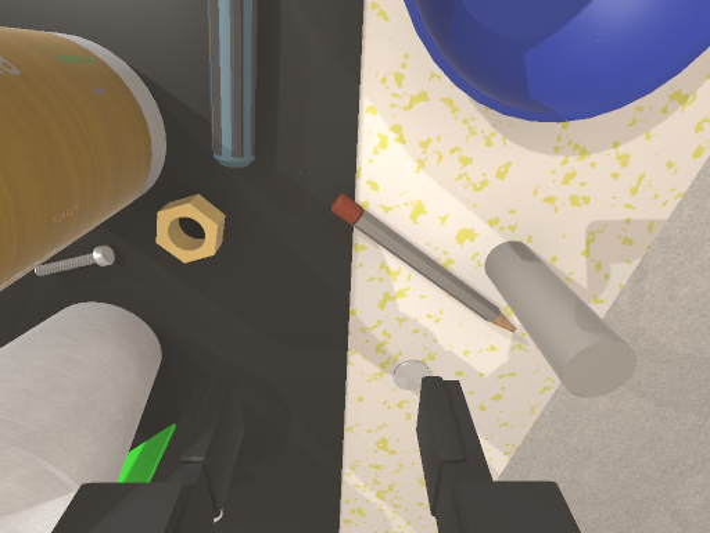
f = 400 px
Judging from the image, how far is the cup at (70, 408) from the coin at (411, 374)?
Options: 0.276 m | 0.462 m | 0.165 m
0.165 m
What's the camera's distance to the coin at (411, 374)?
Options: 0.944 m | 0.473 m | 0.237 m | 1.882 m
0.237 m
Depth to the bolt at (99, 256), please.
Options: 0.064 m | 0.131 m | 0.092 m | 0.186 m
0.186 m
The nut at (183, 242): more than 0.095 m from the lens or not?
Options: Yes | No
Yes
In three-dimensional space, how far apart are the bolt at (99, 256) and the cylinder at (560, 322)?
Options: 0.530 m | 0.199 m | 0.865 m | 0.325 m
0.199 m
